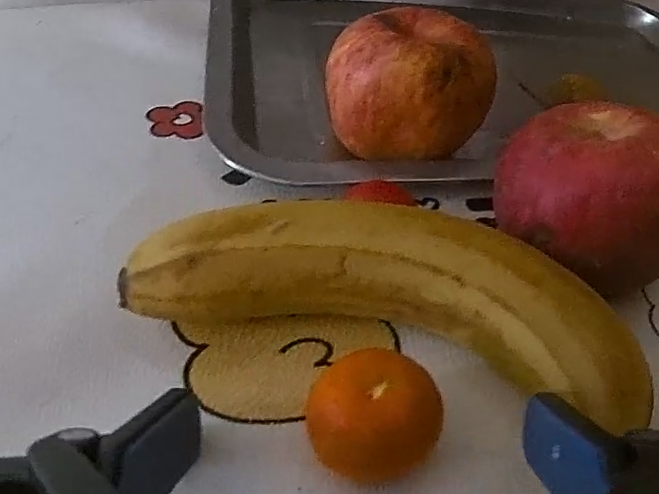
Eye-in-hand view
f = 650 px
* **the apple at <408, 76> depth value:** 8.8 inches
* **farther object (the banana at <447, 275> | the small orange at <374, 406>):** the banana
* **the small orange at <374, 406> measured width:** 1.3 inches
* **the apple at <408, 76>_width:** 2.6 inches
